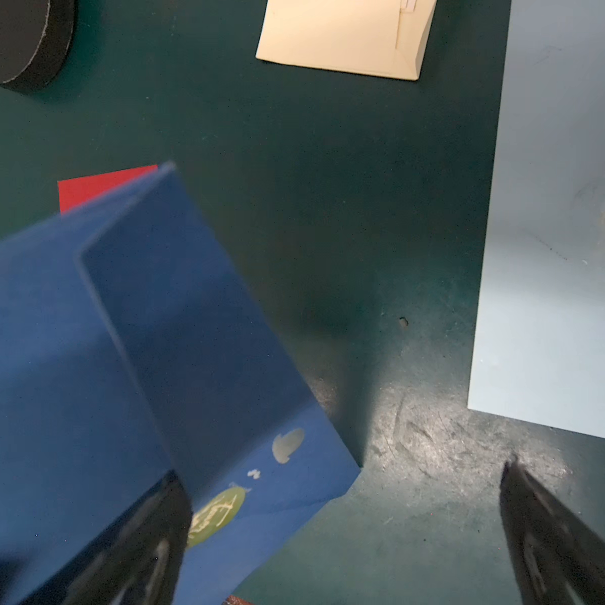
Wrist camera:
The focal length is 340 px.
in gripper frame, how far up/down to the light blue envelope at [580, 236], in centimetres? Up 3.5 centimetres
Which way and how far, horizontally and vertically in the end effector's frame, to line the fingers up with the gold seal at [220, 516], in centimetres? Left 4.3 centimetres / down 3.1 centimetres
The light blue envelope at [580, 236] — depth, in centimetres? Approximately 17.6 centimetres
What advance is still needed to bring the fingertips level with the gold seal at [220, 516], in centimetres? Approximately 1.2 centimetres
